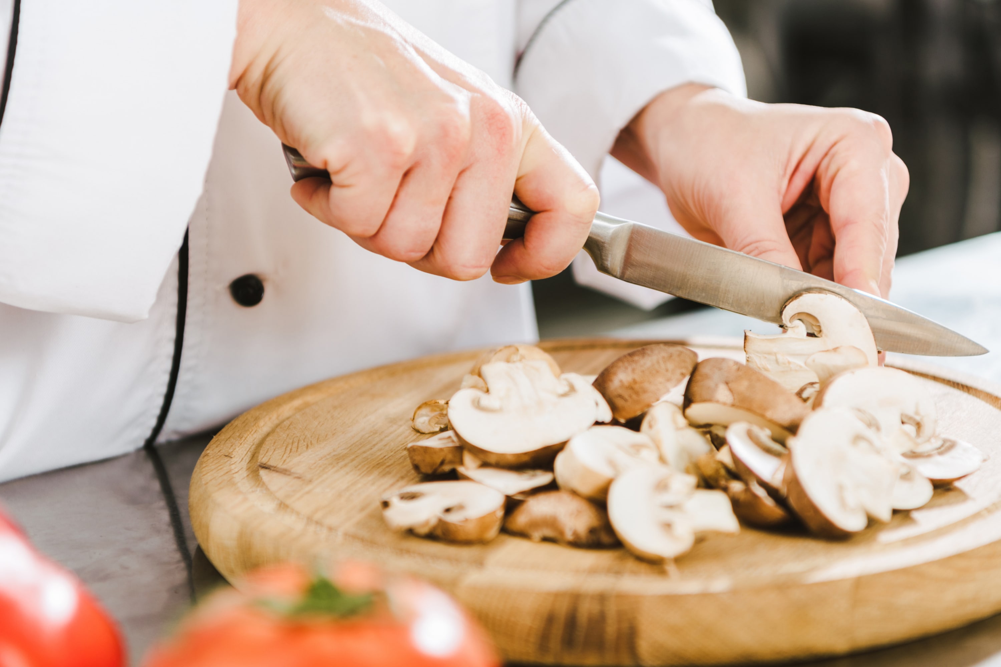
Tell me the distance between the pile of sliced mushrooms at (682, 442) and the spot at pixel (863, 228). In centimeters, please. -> 15.1 centimeters
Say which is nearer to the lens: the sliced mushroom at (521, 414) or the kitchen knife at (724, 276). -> the sliced mushroom
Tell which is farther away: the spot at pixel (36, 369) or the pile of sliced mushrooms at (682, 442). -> the spot at pixel (36, 369)
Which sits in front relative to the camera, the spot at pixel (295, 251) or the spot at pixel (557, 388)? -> the spot at pixel (557, 388)
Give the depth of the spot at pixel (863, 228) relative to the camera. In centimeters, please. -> 44.9 centimeters
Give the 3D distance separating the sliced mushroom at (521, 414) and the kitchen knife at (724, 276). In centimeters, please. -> 11.6 centimeters
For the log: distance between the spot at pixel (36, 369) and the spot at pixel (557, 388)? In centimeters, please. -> 19.8 centimeters
